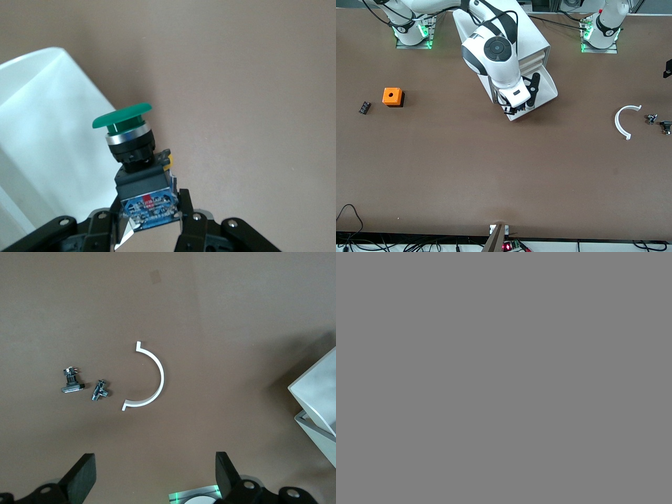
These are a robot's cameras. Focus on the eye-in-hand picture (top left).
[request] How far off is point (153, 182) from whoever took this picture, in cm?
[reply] That's 12.7cm.
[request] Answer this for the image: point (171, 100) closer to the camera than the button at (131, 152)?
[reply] No
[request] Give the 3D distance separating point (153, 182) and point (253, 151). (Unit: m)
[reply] It comes to 0.291m.
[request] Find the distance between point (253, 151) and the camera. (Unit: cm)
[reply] Estimated at 36.7cm.
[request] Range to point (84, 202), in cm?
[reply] I'd estimate 29.6cm.
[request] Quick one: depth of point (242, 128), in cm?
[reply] Point (242, 128) sits about 36.8cm away.
